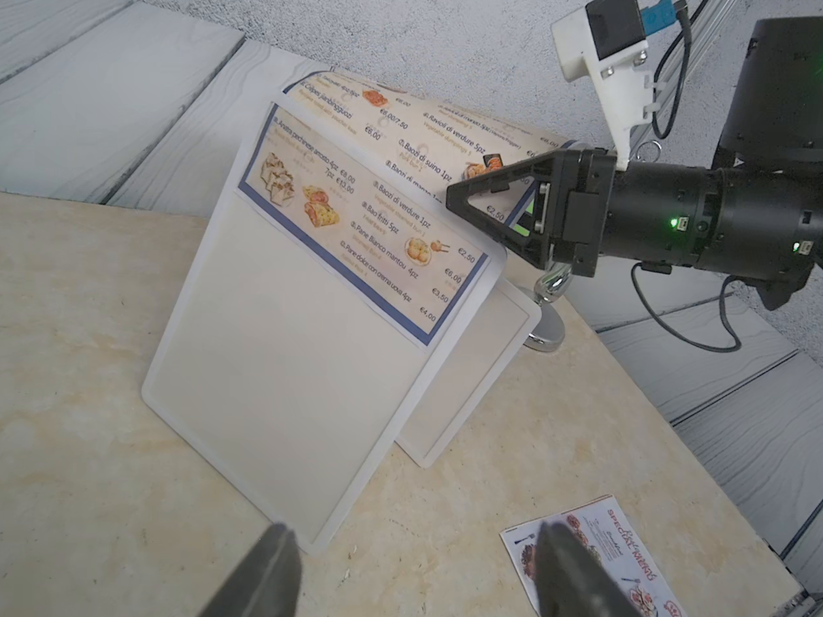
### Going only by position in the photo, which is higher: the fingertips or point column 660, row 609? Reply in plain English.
The fingertips are higher in the photo.

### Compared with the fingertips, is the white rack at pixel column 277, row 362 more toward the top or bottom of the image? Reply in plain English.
The white rack at pixel column 277, row 362 is closer to the top edge than the fingertips.

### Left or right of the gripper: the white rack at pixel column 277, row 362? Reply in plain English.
Relative to my fingers, the white rack at pixel column 277, row 362 is on my left.

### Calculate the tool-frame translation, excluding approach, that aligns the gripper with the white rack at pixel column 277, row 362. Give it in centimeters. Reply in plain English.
The in-plane displacement from the gripper axis to the white rack at pixel column 277, row 362 amounts to 10.5 cm left and 12.7 cm down.

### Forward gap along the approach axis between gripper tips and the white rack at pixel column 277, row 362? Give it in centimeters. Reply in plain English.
The axial distance from the jaws to the white rack at pixel column 277, row 362 is 23.4 cm.

